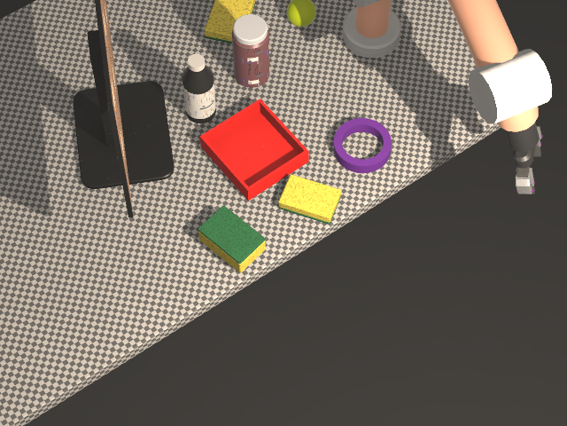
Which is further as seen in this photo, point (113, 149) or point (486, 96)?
point (113, 149)

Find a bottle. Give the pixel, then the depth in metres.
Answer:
(198, 90), 2.559 metres

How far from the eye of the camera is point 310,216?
253.2 cm

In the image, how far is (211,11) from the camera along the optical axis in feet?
9.029

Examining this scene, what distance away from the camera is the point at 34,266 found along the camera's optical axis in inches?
98.14

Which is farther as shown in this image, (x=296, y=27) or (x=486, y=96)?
(x=296, y=27)

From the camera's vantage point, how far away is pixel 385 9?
2.643 m

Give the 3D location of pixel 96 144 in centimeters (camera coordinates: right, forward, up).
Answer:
(-34.4, 261.2, 12.6)

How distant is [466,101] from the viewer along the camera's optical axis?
2.671 m

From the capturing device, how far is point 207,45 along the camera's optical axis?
8.991 feet

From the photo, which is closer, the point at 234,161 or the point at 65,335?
the point at 65,335

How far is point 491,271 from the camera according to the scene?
348.9cm

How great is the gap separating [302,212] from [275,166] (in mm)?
116

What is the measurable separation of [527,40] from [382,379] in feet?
3.562

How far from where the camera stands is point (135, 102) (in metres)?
2.660

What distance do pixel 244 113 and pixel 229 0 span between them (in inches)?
10.67

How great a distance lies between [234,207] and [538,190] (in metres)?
1.286

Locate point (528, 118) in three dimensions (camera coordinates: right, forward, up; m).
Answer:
(0.363, 2.110, 0.140)
